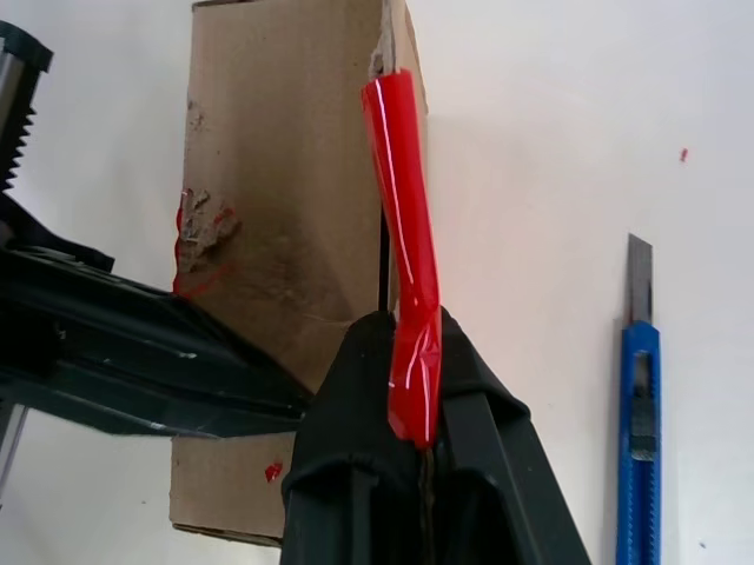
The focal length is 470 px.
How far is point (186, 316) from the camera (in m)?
0.10
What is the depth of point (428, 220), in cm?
6.5
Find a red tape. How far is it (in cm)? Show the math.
Position in the image: (403, 284)
Edges: (391, 73), (422, 448)
Span in pixels = √((422 − 391)² + (448 − 73)²) = 376 px
Real span ≈ 5.0 cm
Distance from the camera = focal length × real span / span in pixels = 470 × 5.0 / 376 = 6.2 cm
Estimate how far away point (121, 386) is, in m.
0.10
